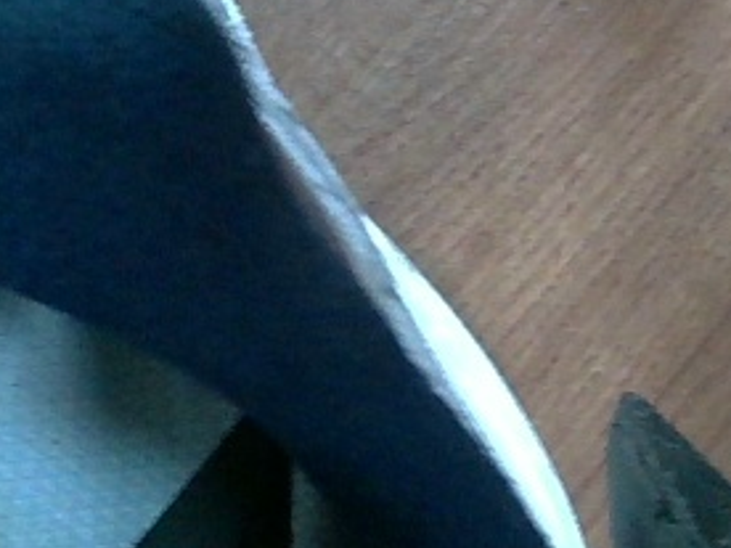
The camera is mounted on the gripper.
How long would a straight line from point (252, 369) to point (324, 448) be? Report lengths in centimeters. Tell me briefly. In the real scene, point (252, 369) and point (324, 448) are separated by 0.9 cm, point to point.
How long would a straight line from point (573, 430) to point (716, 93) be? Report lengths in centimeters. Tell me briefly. In the real scene, point (573, 430) and point (716, 93) are separated by 5.5 cm, point to point.
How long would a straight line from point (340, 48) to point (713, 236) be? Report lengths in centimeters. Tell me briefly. In the real scene, point (340, 48) and point (713, 236) are separated by 6.3 cm, point to point.
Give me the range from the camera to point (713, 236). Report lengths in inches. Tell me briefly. The depth of point (713, 236) is 6.3 in.
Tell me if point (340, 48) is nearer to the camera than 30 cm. yes
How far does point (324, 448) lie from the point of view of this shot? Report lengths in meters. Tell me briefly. Measured from the camera, point (324, 448) is 0.068 m away.
